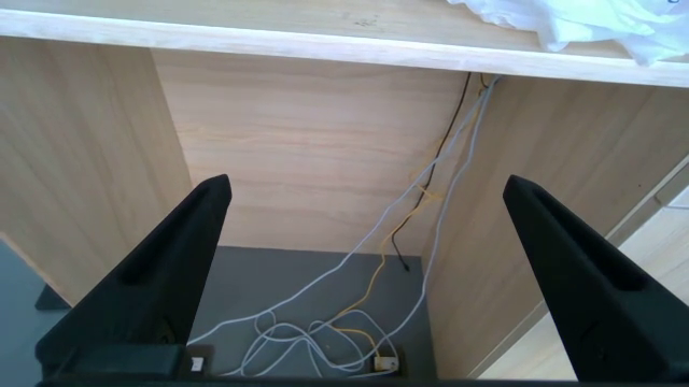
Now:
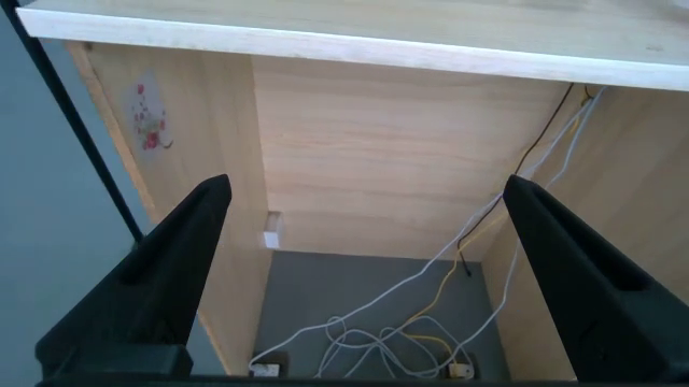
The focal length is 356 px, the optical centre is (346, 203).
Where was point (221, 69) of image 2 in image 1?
[87, 59]
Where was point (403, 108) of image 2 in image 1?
[307, 100]
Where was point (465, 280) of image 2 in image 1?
[402, 274]
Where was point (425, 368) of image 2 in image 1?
[350, 361]
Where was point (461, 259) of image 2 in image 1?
[396, 253]
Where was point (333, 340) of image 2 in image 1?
[260, 333]
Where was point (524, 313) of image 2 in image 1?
[446, 306]
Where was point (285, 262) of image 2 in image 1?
[222, 256]
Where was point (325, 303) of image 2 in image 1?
[257, 296]
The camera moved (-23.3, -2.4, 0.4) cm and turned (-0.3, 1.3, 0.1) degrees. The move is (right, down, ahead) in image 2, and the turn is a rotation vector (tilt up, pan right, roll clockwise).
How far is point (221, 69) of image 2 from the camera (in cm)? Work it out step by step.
In image 1: (87, 59)
Lens distortion: small
Corrected for the turn = (87, 59) rotated by (0.3, -1.3, -0.1) degrees = (74, 55)
Disparity in x = 74 - 221 = -147 px
Pixels from centre = 74 - 346 = -272 px
Depth = (focal length * move right - pixels from centre * move ahead) / disparity = (356 * (-23.3) - (-272) * 0.4) / (-147) = (-8294.8 - (-108.8)) / (-147) = -8186 / (-147) = 55.7 cm
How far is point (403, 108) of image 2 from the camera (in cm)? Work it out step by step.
In image 1: (307, 100)
Lens distortion: small
Corrected for the turn = (307, 100) rotated by (0.3, -1.3, -0.1) degrees = (299, 98)
Disparity in x = 299 - 403 = -104 px
Pixels from centre = 299 - 346 = -47 px
Depth = (focal length * move right - pixels from centre * move ahead) / disparity = (356 * (-23.3) - (-47) * 0.4) / (-104) = (-8294.8 - (-18.8)) / (-104) = -8276 / (-104) = 79.6 cm
